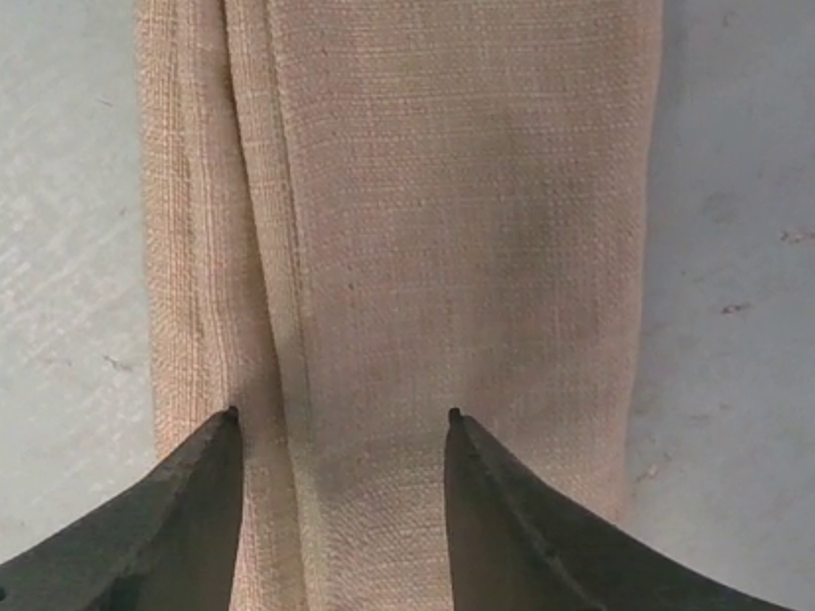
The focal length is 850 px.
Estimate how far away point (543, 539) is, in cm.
9.0
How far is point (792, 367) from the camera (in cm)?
17.6
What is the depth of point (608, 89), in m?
0.149
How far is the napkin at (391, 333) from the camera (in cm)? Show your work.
True span ~ 9.4 cm
Edges: (150, 333), (638, 333)
Span in pixels = 638 - 150 = 488 px
Distance from the camera = focal length * true span / span in pixels = 850 * 9.4 / 488 = 16.4 cm
